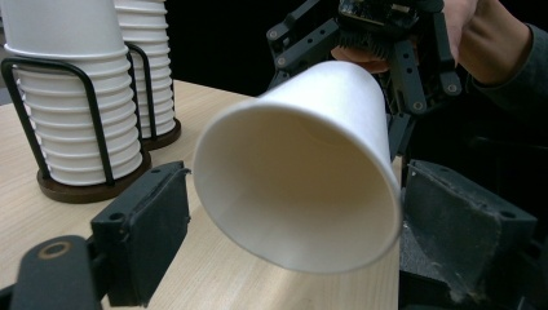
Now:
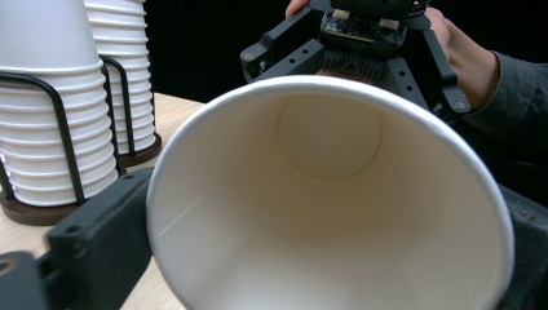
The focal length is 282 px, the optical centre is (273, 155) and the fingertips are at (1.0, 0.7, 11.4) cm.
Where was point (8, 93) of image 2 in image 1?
[44, 78]
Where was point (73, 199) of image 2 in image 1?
[103, 179]
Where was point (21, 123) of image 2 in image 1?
[56, 107]
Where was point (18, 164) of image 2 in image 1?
[53, 146]
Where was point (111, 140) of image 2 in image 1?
[136, 124]
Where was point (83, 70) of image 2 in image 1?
[110, 56]
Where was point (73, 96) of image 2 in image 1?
[101, 81]
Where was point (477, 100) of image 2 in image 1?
[502, 73]
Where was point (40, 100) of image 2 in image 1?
[74, 84]
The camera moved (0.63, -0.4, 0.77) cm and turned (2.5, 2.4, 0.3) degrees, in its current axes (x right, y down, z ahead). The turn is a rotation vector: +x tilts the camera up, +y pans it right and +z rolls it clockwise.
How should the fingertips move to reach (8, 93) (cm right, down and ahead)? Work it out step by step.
Same point in image 1: (44, 78)
Lens distortion: small
Corrected for the turn = (44, 78) rotated by (-2.5, -2.4, -0.3) degrees = (26, 90)
Disparity in x = 26 - 8 = 18 px
Pixels from centre = 26 - 273 = -247 px
Depth = (focal length * move right - pixels from centre * move ahead) / disparity = (282 * 0.63 - (-247) * 0.77) / 18 = (177.66 - (-190.19)) / 18 = 367.85 / 18 = 20.4 cm
Right of the camera: about -19.4 cm
Down from the camera: about -4.5 cm
From the fingertips = (right, down, depth) - fingertips = (-19.4, -4.5, 20.4) - (1.0, 0.7, 11.4) = (-20.4, -5.2, 9.0) cm
Between the fingers? no
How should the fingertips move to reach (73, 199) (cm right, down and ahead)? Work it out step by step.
Same point in image 1: (103, 179)
Lens distortion: small
Corrected for the turn = (103, 179) rotated by (-2.5, -2.4, -0.3) degrees = (86, 193)
Disparity in x = 86 - 73 = 13 px
Pixels from centre = 86 - 273 = -187 px
Depth = (focal length * move right - pixels from centre * move ahead) / disparity = (282 * 0.63 - (-187) * 0.77) / 13 = (177.66 - (-143.99)) / 13 = 321.65 / 13 = 24.7 cm
Right of the camera: about -17.8 cm
Down from the camera: about 3.9 cm
From the fingertips = (right, down, depth) - fingertips = (-17.8, 3.9, 24.7) - (1.0, 0.7, 11.4) = (-18.8, 3.2, 13.3) cm
Between the fingers? no
